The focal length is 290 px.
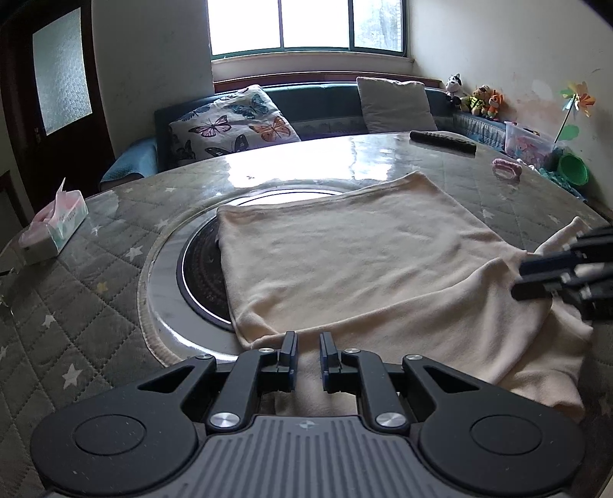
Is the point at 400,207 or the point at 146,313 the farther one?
the point at 400,207

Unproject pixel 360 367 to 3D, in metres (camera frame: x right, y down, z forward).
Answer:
(0.018, 0.035, 0.095)

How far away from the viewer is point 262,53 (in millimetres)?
1930

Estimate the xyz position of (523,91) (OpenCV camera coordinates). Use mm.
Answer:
(1583, -1310, 1351)

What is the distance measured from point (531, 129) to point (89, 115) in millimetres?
3204

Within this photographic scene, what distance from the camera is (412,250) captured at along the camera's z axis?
0.264 metres

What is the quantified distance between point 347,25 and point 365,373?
3.128 metres

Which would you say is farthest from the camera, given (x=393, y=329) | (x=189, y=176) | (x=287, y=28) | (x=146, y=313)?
(x=287, y=28)

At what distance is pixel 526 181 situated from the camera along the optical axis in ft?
1.412

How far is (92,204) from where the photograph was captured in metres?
0.419

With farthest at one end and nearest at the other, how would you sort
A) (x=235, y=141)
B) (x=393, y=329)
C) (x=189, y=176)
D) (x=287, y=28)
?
(x=287, y=28) → (x=235, y=141) → (x=189, y=176) → (x=393, y=329)

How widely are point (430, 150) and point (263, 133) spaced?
1113 mm

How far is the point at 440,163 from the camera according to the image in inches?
18.44

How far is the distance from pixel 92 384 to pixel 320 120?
1947 mm

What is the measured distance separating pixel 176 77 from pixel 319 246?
185.4cm

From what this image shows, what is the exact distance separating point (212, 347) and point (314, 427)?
0.153 m

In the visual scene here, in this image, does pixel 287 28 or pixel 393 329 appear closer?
pixel 393 329

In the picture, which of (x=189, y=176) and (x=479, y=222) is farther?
(x=189, y=176)

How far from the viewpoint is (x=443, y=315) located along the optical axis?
0.188 metres

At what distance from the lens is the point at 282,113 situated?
165.0 cm

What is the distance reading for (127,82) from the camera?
126.7 centimetres

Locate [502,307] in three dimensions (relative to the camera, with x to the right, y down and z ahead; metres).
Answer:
(0.153, 0.031, 0.188)

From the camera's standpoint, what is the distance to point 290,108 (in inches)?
64.91
